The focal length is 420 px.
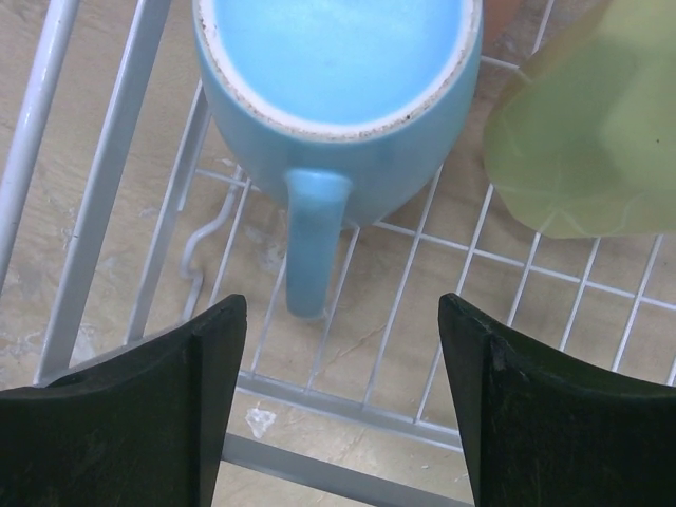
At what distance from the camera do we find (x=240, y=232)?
0.763ft

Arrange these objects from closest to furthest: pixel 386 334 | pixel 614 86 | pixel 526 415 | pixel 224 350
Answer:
pixel 526 415 → pixel 614 86 → pixel 224 350 → pixel 386 334

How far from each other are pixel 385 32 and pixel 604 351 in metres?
0.228

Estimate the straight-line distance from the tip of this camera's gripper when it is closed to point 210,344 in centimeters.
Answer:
5.2

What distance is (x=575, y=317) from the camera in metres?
0.233

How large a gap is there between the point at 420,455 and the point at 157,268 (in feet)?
0.605

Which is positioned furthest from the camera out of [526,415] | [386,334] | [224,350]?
[386,334]

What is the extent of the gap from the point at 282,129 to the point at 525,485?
8.6cm

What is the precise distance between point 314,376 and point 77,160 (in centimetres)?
18.2

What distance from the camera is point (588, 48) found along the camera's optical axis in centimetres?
10.9

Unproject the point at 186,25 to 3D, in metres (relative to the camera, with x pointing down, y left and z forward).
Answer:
(-0.130, 0.089, 0.229)

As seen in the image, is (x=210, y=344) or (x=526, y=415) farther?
(x=210, y=344)

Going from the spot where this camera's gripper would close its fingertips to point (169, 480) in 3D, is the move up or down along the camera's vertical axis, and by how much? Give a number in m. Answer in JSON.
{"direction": "down", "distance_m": 0.030}

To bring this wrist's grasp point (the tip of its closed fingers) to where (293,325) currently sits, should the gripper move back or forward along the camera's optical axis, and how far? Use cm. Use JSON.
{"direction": "forward", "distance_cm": 8.5}

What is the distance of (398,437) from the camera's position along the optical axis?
9.33 inches

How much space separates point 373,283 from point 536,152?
116 millimetres

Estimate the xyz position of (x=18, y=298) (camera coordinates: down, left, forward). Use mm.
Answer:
(23, 188, 235)

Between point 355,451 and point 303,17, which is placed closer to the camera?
point 303,17

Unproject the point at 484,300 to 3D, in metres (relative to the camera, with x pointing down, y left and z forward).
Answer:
(0.023, -0.078, 0.233)

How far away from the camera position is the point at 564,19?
0.227 metres

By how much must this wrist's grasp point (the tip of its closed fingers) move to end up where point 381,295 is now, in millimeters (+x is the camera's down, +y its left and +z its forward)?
(4, -22, 84)

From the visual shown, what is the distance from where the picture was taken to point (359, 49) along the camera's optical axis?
3.25 inches

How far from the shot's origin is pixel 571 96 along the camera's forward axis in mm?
116

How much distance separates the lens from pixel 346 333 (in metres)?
0.234

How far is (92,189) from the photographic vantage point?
0.406ft

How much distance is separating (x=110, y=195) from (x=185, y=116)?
11.7 centimetres

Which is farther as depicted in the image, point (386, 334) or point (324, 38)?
point (386, 334)
